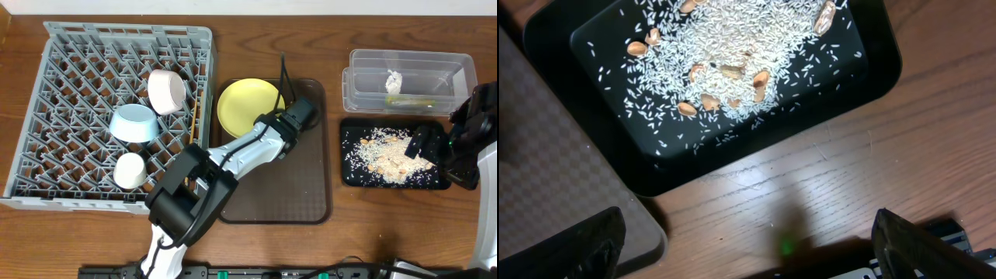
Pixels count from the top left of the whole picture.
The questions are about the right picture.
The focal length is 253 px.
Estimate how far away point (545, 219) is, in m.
0.329
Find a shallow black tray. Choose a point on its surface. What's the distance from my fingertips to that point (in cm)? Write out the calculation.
Where the fingertips would meet: pixel (744, 230), depth ≈ 9.5 cm
Shallow black tray: pixel (875, 73), depth ≈ 22.2 cm
Ahead = object depth - fingertip depth = 22.2 - 9.5 = 12.7 cm
Right of the fingertips ≈ 11.6 cm
Down from the fingertips ≈ -9.2 cm
Distance = sqrt(ahead^2 + right^2 + down^2) = sqrt(12.7^2 + 11.6^2 + (-9.2)^2) = 19.5 cm
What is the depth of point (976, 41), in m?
0.216
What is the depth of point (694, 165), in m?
0.267
